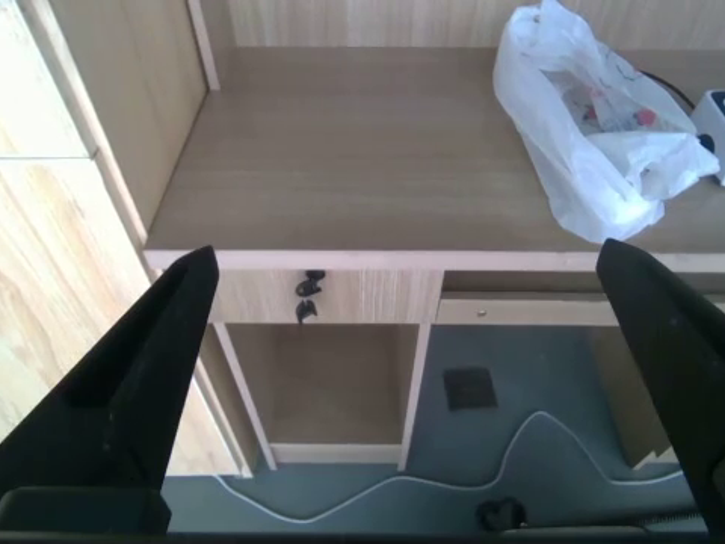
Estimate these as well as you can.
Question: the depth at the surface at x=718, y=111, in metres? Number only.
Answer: 0.598

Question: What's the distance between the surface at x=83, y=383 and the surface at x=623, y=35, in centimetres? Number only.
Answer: 96.2

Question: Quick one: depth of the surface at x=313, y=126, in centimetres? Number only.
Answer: 66.6

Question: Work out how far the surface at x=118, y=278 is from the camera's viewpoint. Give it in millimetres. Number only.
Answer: 542

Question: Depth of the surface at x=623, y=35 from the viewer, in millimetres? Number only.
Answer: 816

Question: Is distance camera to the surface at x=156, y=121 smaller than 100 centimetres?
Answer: Yes

